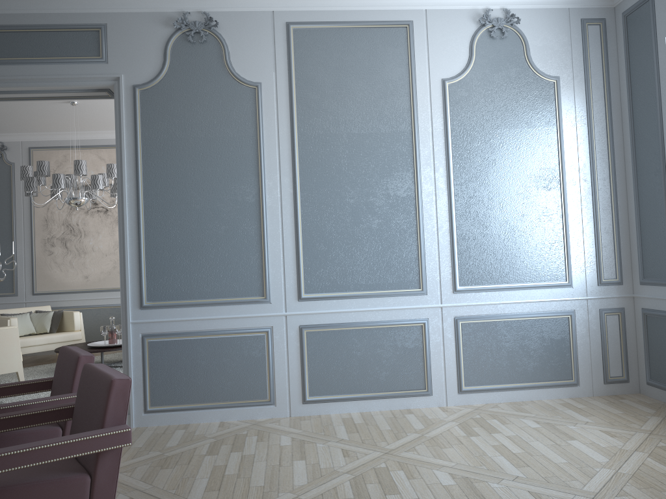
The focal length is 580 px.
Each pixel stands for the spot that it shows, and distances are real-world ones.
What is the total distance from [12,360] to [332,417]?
3.03 meters

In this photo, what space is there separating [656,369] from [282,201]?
2.65m

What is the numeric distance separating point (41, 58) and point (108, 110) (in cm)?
270

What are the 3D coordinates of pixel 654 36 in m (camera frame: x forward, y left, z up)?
(3.59, -2.00, 1.27)

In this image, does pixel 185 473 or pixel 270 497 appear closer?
pixel 270 497

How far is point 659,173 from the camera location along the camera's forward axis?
3.60 m

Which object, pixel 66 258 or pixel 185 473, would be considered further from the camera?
pixel 66 258

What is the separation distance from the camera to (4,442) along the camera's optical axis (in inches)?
93.0

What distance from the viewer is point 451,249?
12.6 ft

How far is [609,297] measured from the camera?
154 inches

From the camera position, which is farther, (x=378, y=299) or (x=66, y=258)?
(x=66, y=258)

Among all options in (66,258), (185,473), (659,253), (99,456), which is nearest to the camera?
(99,456)

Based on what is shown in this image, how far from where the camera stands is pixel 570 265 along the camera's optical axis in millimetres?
3897

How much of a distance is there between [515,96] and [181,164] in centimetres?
228

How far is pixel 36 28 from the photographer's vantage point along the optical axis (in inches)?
145

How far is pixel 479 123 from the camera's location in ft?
12.8

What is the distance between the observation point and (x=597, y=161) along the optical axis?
3947 millimetres

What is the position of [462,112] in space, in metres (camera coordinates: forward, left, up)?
(3.89, -0.87, 0.85)

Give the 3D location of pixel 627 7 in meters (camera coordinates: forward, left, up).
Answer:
(3.85, -1.97, 1.55)

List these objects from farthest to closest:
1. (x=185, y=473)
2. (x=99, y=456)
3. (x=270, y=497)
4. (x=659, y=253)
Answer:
(x=659, y=253) > (x=185, y=473) > (x=270, y=497) > (x=99, y=456)

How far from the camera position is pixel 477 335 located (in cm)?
383

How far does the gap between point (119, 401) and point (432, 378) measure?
233cm

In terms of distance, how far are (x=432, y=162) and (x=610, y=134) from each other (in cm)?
125
